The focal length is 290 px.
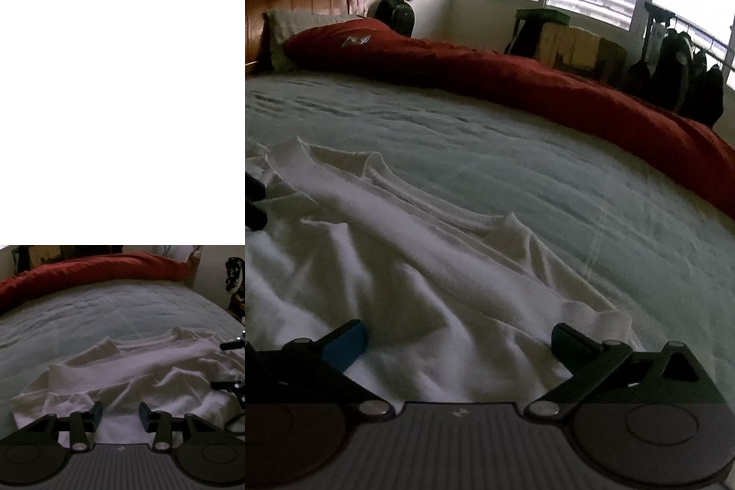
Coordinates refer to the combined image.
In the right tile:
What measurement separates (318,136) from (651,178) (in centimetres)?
56.3

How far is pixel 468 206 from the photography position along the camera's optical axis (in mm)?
270

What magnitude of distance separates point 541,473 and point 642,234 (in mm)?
315

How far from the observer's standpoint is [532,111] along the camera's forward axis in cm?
60.1

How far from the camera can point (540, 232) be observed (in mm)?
259

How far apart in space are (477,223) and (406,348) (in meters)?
0.125

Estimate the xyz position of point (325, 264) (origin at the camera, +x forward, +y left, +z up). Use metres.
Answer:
(0.163, 0.104, -0.012)

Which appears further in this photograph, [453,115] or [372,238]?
[453,115]

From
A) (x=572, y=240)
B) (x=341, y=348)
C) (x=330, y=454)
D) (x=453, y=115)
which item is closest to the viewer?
(x=330, y=454)

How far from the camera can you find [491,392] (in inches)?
5.12

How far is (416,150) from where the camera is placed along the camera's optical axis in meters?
0.347

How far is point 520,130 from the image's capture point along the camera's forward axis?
0.481 m

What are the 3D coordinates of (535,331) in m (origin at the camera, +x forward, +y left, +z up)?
(0.161, -0.027, -0.049)

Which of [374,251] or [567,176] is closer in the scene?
[374,251]

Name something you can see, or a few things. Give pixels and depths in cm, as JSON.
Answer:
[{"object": "bed", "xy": [547, 184], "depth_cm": 33.1}]

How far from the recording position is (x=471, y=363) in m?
0.141

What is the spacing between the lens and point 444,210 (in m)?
0.244

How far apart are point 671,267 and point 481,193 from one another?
0.220 metres
